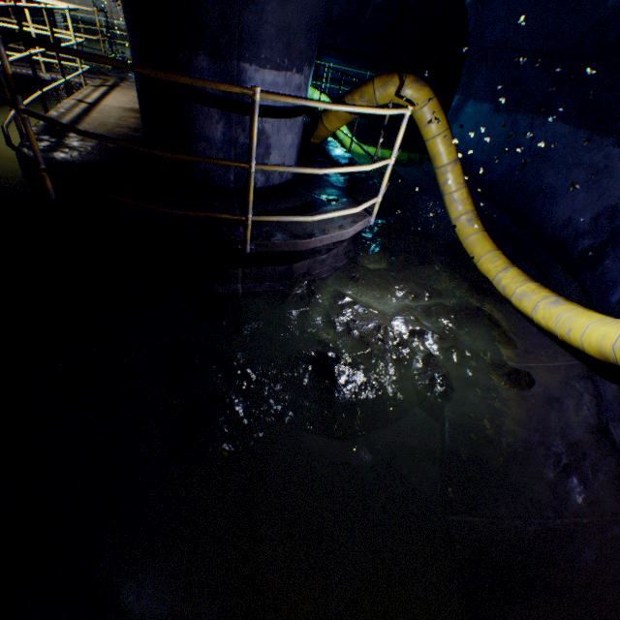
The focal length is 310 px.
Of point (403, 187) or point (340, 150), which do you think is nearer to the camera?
point (340, 150)

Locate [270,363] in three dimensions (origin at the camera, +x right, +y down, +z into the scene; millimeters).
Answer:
(-392, 537, 3098)

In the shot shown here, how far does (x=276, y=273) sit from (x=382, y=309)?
1.42 metres

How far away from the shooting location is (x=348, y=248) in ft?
15.8

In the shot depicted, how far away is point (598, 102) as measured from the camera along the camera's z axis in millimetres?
4723

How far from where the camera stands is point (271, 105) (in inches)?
141

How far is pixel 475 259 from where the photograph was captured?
5.04 metres

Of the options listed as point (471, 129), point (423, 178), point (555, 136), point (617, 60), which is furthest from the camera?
point (423, 178)

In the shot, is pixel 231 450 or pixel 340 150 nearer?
pixel 231 450

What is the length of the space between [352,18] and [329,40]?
33.2 inches

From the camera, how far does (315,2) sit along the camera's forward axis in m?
3.29

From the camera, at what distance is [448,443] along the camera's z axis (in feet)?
9.02

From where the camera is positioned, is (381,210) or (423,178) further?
(423,178)

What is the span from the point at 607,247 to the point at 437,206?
12.5 feet

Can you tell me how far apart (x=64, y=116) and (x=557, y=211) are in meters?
8.15

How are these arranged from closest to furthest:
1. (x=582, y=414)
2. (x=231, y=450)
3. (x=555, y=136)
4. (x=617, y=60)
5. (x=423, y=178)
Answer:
(x=231, y=450)
(x=582, y=414)
(x=617, y=60)
(x=555, y=136)
(x=423, y=178)

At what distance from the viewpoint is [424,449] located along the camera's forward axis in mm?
2805

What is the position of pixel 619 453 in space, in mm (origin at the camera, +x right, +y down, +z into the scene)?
(2562, 1191, 2566)

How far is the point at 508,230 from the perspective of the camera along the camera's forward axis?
615 cm

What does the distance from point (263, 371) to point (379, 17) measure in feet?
40.1

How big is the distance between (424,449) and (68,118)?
6722mm

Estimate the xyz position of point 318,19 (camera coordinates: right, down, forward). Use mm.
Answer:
(93, -3278, 3502)

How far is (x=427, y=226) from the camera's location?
6660 mm
